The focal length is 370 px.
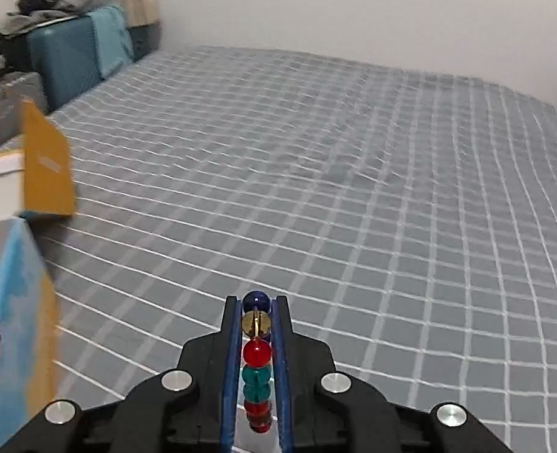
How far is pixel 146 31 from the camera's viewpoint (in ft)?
3.871

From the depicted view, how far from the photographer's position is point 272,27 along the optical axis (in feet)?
3.569

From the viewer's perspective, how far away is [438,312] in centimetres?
38.0

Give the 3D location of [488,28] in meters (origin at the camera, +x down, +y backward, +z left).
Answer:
(-0.573, -0.861, -0.627)

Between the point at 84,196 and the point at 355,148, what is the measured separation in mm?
509

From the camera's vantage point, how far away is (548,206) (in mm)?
575

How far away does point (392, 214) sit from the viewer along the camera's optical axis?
54.4 cm

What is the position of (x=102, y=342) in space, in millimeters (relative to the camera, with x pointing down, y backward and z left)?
(116, -329, 173)

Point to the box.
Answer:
[19,308]

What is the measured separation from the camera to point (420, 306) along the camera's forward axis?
0.390 m

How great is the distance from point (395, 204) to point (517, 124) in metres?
0.544

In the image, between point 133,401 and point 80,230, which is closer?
point 133,401

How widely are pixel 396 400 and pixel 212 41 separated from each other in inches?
48.60

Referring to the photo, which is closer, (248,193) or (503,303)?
(503,303)

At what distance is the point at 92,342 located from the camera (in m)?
0.327

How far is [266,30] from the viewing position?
1098 mm

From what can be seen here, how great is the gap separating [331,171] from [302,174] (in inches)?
2.09

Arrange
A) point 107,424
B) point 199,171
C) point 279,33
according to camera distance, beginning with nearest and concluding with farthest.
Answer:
point 107,424, point 199,171, point 279,33
